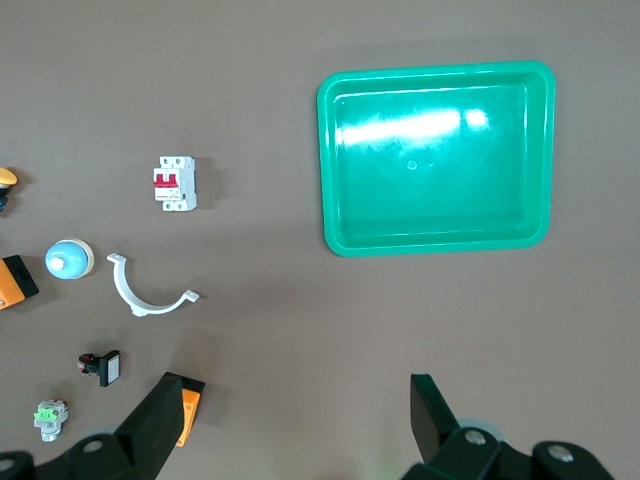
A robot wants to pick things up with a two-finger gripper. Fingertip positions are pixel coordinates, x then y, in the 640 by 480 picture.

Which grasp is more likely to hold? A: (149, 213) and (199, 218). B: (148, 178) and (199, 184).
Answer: B

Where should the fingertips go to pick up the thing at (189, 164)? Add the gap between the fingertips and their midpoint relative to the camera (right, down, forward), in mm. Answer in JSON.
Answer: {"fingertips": [[148, 181], [199, 186]], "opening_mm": 75, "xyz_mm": [-214, -84, 557]}

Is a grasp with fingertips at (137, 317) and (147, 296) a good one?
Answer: Yes

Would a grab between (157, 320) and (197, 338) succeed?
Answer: No

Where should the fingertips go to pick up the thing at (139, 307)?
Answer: [[133, 317], [144, 291]]

